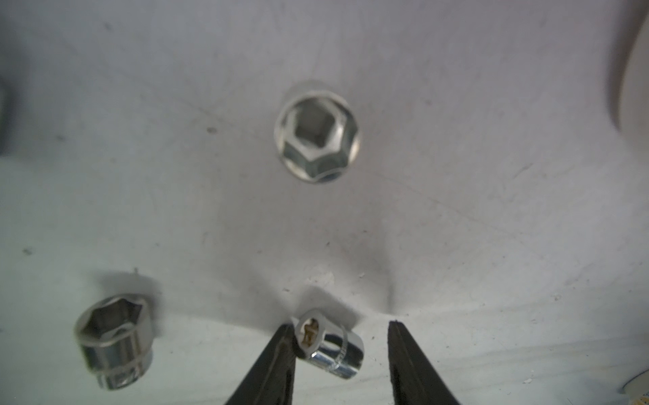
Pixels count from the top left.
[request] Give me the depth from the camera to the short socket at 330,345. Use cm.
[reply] 8.6 centimetres
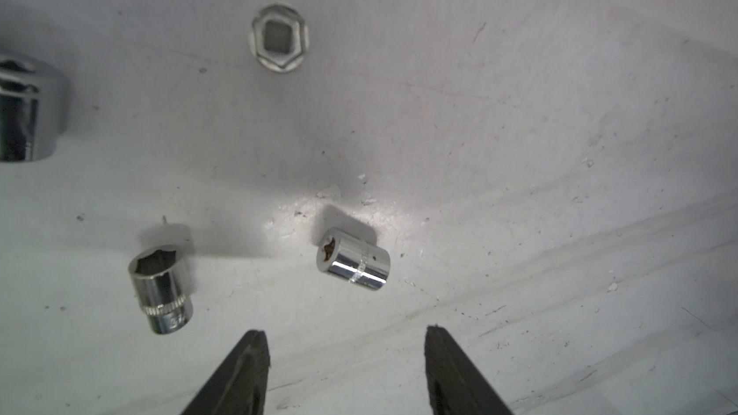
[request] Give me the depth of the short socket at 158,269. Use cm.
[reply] 9.6 centimetres
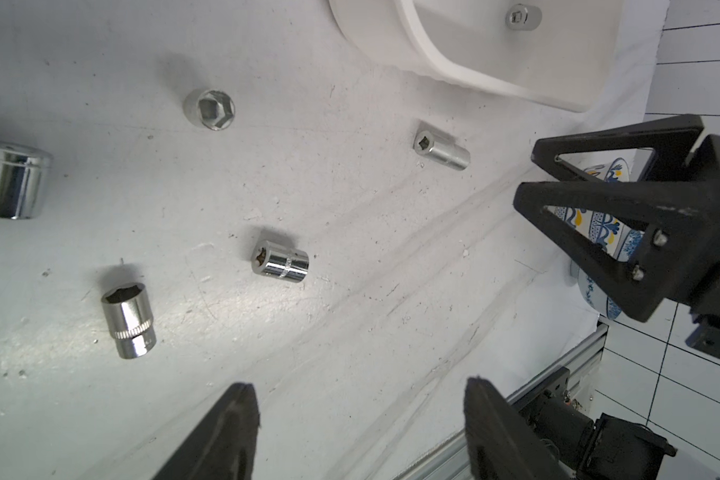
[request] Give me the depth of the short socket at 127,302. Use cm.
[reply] 14.2 centimetres
